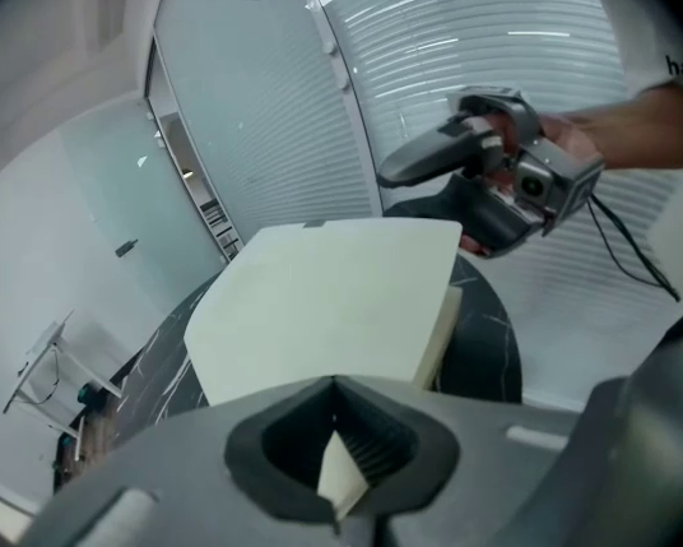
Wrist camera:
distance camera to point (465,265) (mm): 304
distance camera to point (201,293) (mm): 513
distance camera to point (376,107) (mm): 376
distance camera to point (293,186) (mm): 678
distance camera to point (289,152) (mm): 584
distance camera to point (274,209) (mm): 835
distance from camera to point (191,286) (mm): 1667
